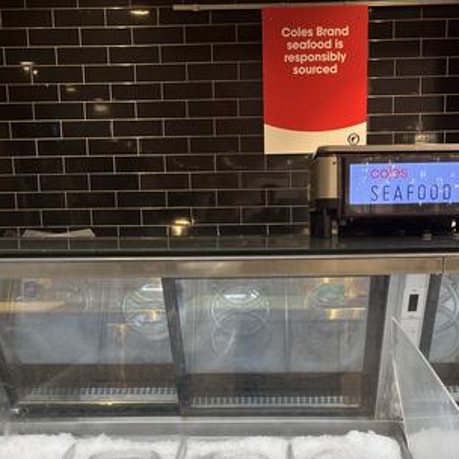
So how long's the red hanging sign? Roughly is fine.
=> 2 feet, roughly.
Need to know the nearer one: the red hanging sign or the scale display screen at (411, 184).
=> The scale display screen is in front.
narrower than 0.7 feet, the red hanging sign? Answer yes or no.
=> no
